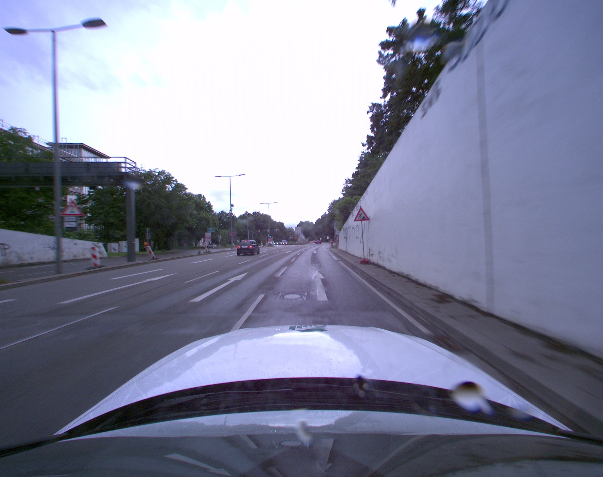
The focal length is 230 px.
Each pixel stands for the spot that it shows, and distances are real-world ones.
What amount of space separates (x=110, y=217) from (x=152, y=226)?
6.21 meters

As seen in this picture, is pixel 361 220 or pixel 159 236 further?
pixel 159 236

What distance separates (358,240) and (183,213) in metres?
36.8

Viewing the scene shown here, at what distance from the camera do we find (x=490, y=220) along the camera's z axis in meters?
3.86

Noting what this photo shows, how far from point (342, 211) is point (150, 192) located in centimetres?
3395

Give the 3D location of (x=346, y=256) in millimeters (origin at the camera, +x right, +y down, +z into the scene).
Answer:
(3183, 1283, 16127)

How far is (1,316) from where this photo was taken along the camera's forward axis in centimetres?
487

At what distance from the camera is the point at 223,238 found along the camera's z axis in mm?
62263

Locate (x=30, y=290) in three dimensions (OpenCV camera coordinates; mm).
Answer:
(-8390, 1599, 7286)

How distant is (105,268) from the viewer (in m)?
11.9

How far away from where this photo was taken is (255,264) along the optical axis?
13.9 meters

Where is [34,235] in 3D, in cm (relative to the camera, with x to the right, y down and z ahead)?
(-2368, -23, 2080)

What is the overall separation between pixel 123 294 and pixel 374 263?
989 centimetres

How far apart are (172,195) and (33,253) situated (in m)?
21.7

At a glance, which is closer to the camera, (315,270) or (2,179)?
(315,270)

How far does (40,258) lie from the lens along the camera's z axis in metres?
21.2

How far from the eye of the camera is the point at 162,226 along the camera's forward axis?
133ft

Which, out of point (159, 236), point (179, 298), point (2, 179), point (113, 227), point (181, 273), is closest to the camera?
point (179, 298)

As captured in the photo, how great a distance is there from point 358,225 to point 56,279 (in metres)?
14.9

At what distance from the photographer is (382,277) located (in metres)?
7.77

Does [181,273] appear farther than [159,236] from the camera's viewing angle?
No

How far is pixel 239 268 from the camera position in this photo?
38.6 ft

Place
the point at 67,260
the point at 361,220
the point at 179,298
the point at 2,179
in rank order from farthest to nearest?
the point at 67,260 → the point at 2,179 → the point at 361,220 → the point at 179,298
